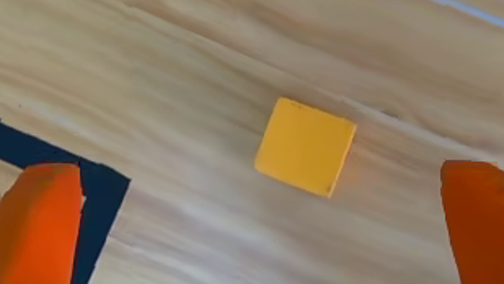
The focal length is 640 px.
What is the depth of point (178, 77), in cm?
35.3
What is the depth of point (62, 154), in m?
0.360
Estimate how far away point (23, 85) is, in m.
0.361
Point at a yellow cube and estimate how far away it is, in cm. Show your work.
Pixel: (305, 146)
Edges: (265, 132), (344, 162)
Size in pixels = sqrt((344 - 265)^2 + (162 - 132)^2) = 85 px
Actual size ≈ 4.1 cm
Distance from the camera = focal length * actual size / size in pixels = 640 * 4.1 / 85 = 30.9 cm
